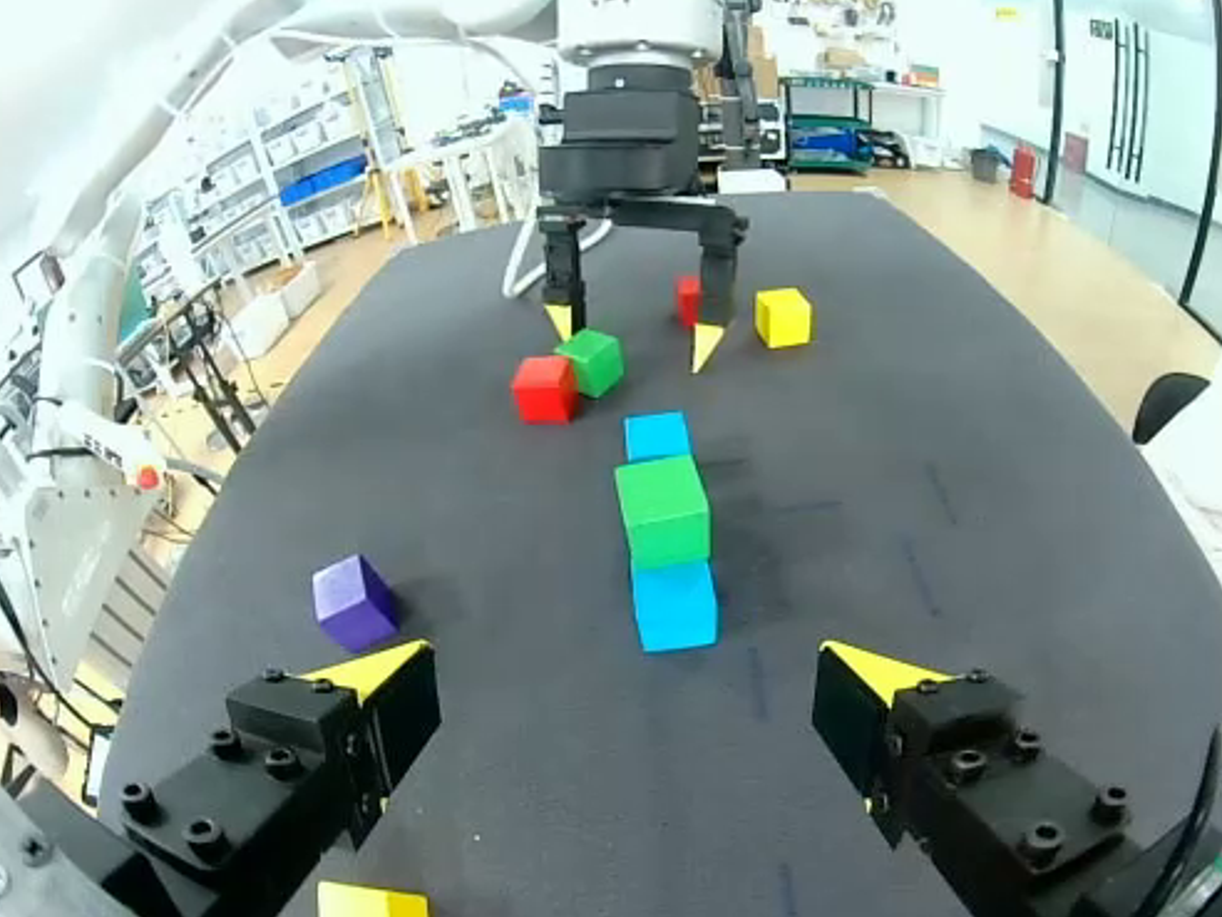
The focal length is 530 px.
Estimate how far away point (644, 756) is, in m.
0.175
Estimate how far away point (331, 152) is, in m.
3.147
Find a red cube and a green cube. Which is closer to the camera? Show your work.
Red cube: pixel (542, 383), depth ≈ 30.2 cm
Green cube: pixel (664, 503), depth ≈ 18.5 cm
Compare the depths: 18.5 < 30.2
Closer: green cube
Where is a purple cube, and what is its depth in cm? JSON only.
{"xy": [356, 607], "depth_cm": 20.1}
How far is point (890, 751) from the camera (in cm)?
6.7
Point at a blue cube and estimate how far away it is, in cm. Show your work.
Location: (674, 597)
Endpoints: (637, 612), (716, 602)
Size in pixels = √((716 − 637)² + (612 − 602)²) = 80 px
Physical size ≈ 2.9 cm
Depth = focal length × physical size ÷ size in pixels = 530 × 2.9 ÷ 80 = 19.2 cm
